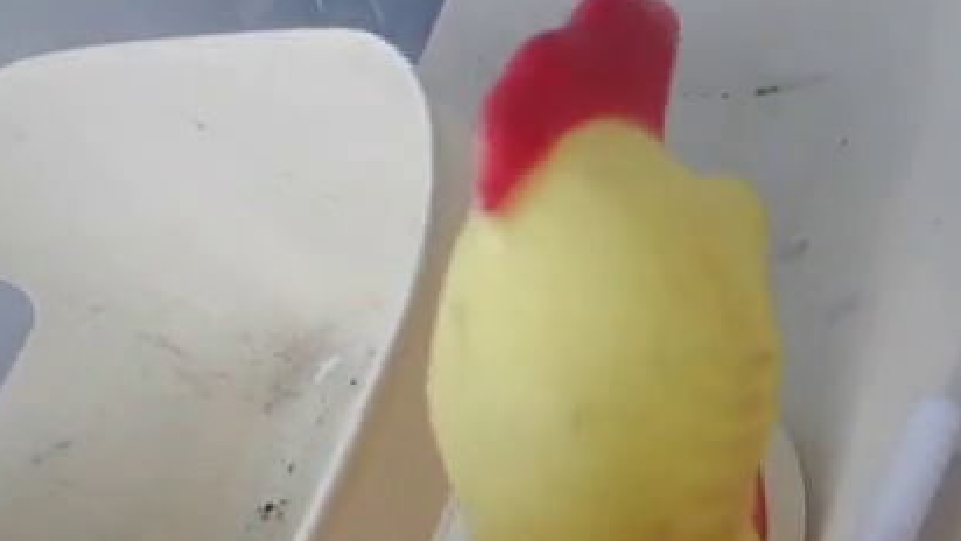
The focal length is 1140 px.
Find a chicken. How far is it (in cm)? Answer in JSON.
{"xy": [605, 341], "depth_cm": 10.5}
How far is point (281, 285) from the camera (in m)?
0.376
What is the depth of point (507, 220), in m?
0.108
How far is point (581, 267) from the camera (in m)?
0.106
